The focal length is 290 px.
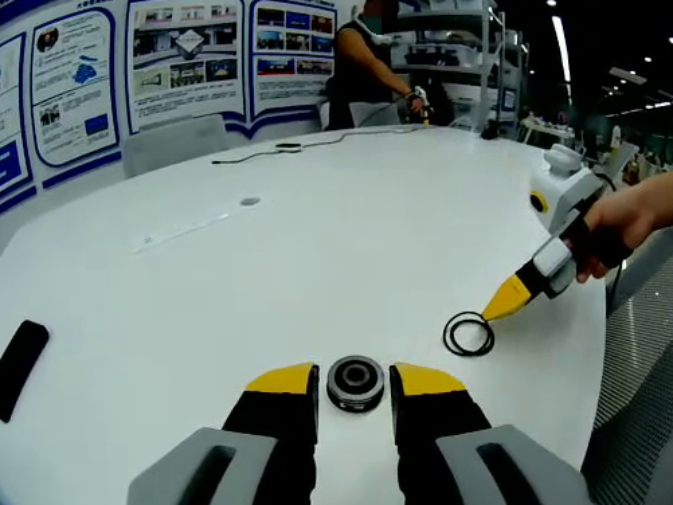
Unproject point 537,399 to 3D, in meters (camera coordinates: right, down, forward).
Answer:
(0.165, 0.128, 0.170)

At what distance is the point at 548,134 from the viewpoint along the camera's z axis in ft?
13.257

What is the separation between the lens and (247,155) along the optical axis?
0.886m

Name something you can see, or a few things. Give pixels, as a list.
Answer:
- person (363, 66)

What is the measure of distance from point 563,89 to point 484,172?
6103 millimetres

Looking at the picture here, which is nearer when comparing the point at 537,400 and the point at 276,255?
the point at 537,400

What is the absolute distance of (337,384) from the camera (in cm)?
19.0

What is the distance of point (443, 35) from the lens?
2.906m

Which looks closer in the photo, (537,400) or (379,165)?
(537,400)

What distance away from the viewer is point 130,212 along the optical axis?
0.514 meters

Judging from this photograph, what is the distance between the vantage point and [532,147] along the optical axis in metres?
1.188

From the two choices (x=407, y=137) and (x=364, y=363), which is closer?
(x=364, y=363)

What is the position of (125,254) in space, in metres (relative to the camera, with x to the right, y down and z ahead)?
(-0.345, 0.010, 0.370)

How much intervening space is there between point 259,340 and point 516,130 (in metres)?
3.906

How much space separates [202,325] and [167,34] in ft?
7.118

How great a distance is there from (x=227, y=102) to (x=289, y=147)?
4.814 feet

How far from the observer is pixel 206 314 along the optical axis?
275mm

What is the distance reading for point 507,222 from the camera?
441 mm
